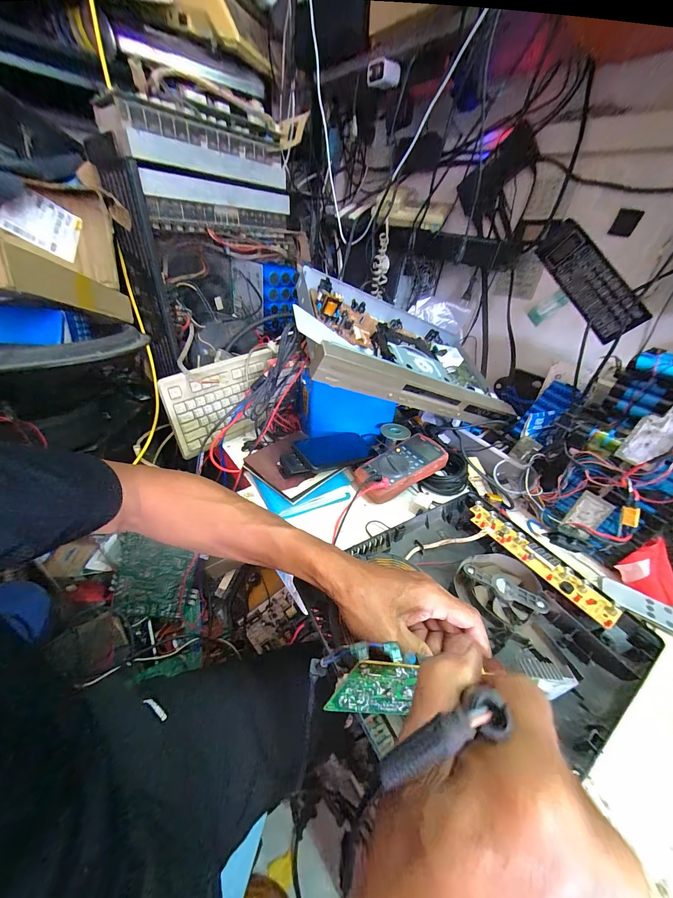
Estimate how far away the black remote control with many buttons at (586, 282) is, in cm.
55.7
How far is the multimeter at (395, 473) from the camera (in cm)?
55.5
